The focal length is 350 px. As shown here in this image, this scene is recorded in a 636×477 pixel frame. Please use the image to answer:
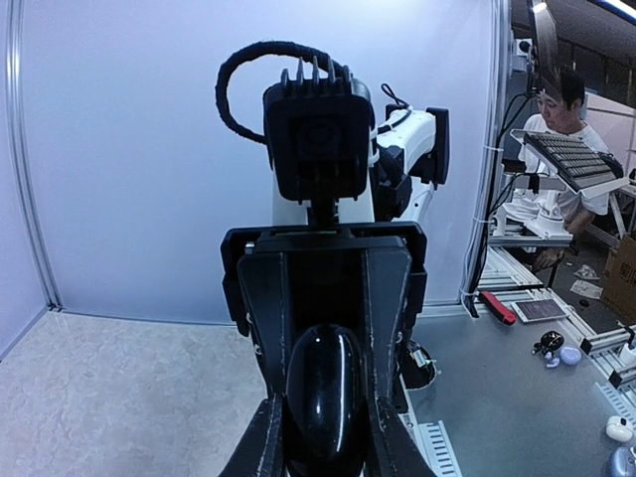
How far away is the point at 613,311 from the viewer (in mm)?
2013

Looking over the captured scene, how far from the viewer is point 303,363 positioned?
89 millimetres

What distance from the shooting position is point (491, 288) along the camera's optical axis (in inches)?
32.64

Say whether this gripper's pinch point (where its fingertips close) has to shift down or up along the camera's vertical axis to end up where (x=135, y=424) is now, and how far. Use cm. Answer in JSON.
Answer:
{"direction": "down", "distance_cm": 22.9}

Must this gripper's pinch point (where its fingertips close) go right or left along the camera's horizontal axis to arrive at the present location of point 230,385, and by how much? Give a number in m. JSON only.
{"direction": "left", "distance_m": 0.148}

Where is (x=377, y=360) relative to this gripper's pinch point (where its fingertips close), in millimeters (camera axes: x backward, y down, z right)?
(-19, -10, 18)

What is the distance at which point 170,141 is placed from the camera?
0.61m

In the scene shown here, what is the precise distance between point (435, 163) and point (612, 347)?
608 mm

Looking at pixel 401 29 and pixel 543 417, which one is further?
pixel 401 29

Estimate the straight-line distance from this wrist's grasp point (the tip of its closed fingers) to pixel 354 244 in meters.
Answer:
0.08

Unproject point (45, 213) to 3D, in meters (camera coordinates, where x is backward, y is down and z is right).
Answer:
(-0.642, -0.060, -0.637)

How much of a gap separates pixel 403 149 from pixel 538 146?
14.38 inches

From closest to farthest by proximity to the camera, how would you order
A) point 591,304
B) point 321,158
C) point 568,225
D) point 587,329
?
point 321,158, point 587,329, point 568,225, point 591,304

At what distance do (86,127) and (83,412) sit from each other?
0.54m

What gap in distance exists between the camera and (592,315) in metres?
1.98

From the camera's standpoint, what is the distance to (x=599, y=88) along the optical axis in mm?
2736

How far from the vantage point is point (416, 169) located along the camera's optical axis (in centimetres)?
47.0

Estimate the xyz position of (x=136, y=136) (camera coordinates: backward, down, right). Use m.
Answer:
(-0.600, -0.199, -0.354)

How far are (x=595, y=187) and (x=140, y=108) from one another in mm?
870

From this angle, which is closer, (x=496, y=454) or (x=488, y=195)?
(x=496, y=454)

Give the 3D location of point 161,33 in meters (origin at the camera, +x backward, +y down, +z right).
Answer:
(-0.529, -0.382, -0.292)

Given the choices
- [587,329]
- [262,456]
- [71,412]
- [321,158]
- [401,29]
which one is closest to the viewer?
[262,456]

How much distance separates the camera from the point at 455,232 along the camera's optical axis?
0.71 metres

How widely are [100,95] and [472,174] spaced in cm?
76.5

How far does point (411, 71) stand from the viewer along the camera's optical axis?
1.907ft

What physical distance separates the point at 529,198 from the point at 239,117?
1076 mm
